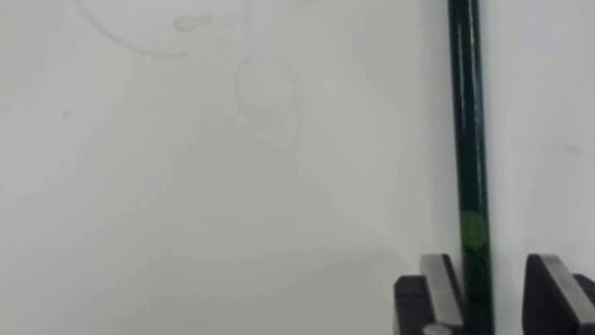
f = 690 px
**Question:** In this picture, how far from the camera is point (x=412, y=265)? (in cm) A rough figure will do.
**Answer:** 17 cm.

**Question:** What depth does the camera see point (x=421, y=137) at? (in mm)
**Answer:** Estimated at 170 mm.

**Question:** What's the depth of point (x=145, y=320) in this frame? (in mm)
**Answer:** Looks like 188 mm.

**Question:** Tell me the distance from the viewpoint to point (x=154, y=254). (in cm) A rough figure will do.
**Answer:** Maybe 19 cm.

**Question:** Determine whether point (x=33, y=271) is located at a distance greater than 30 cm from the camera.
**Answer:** No

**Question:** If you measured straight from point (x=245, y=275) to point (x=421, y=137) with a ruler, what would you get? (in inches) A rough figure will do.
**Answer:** They're about 2 in apart.

